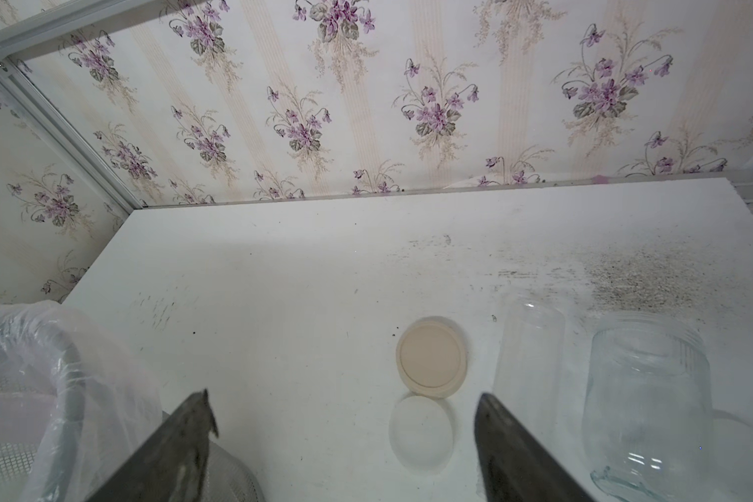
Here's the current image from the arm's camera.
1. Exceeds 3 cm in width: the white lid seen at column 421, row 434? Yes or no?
Yes
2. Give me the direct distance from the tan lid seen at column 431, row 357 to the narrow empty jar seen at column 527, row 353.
Roughly 10.5 cm
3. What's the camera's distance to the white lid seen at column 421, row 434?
Roughly 35.5 cm
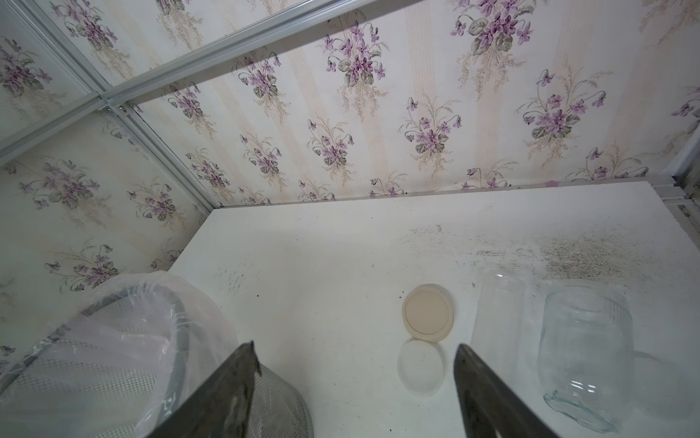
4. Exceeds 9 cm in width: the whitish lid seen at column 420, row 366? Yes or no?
No
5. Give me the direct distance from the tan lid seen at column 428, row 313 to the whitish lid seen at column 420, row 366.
Roughly 7.5 cm
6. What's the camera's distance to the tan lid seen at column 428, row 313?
Roughly 40.4 cm
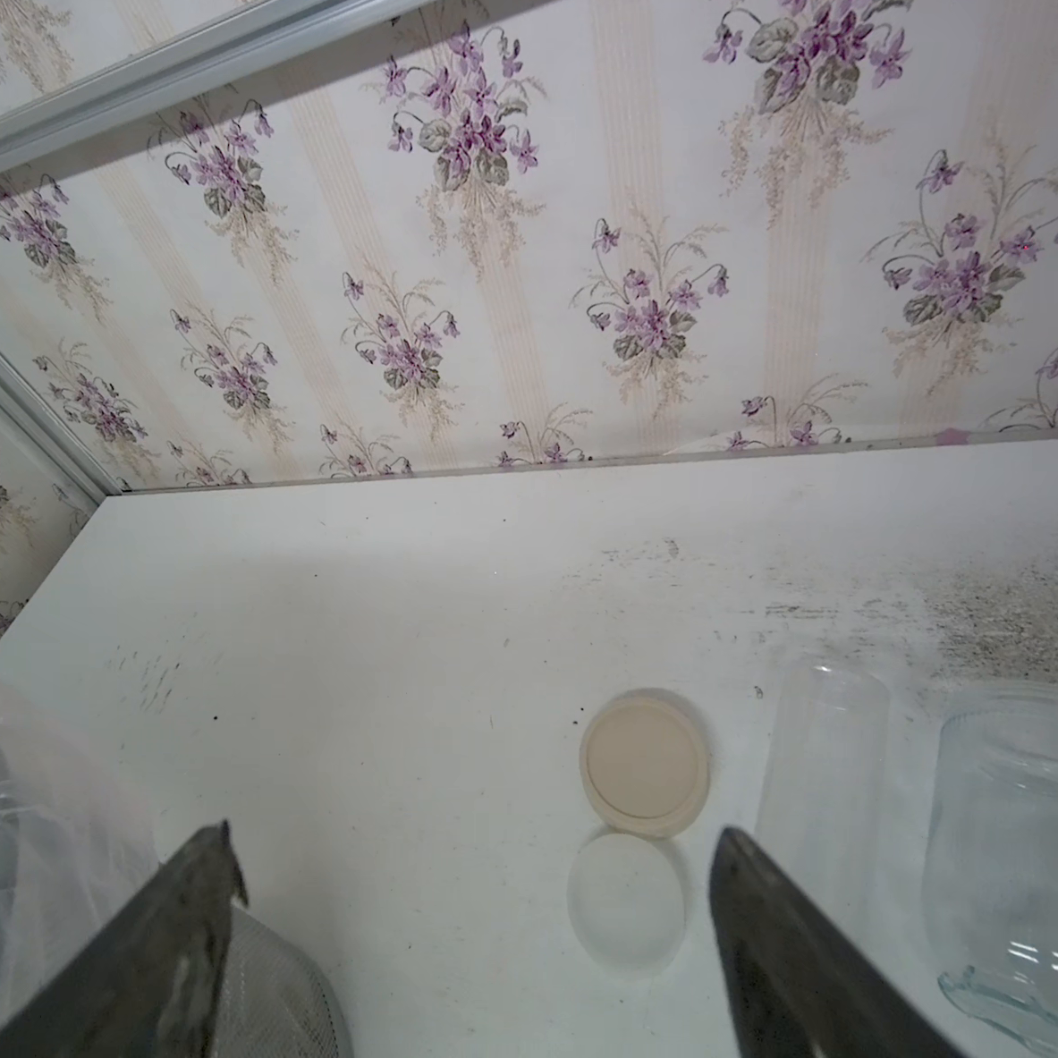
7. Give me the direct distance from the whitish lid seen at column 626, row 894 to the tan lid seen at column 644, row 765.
Roughly 7.2 cm
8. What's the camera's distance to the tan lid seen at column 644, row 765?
Roughly 39.5 cm
